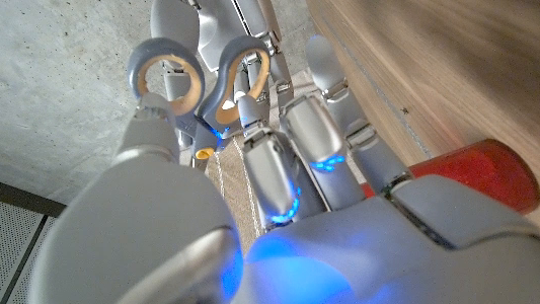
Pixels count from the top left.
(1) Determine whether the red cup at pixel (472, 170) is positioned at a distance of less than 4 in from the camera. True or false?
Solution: False
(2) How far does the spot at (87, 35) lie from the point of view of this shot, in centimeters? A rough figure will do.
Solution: Its depth is about 77 cm.
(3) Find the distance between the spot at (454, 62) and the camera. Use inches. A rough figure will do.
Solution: The depth is 7 in.
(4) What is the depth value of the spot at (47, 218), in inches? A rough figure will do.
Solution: Depth: 48 in.
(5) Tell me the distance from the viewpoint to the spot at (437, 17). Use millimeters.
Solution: 175 mm.
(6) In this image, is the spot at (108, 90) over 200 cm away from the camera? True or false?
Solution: False
